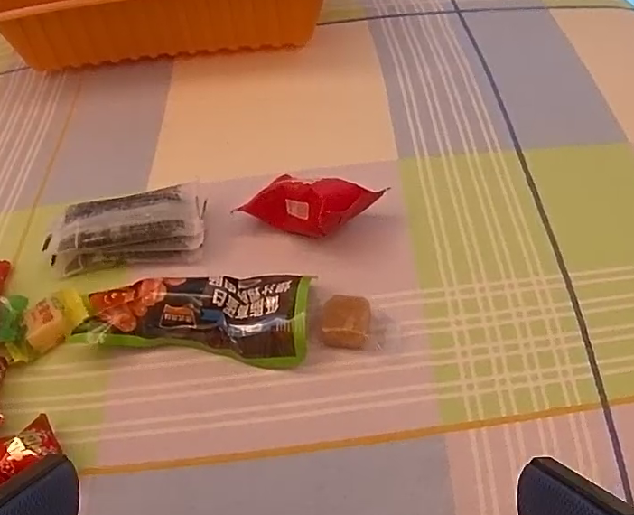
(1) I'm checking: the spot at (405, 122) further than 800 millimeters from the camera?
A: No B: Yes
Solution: A
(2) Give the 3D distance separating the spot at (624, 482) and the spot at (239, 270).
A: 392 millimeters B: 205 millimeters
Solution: B
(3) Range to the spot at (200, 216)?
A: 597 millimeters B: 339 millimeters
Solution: B
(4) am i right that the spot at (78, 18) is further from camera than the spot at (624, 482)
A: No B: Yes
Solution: B
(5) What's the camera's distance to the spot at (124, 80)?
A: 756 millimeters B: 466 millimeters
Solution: B
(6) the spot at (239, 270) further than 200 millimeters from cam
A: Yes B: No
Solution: A
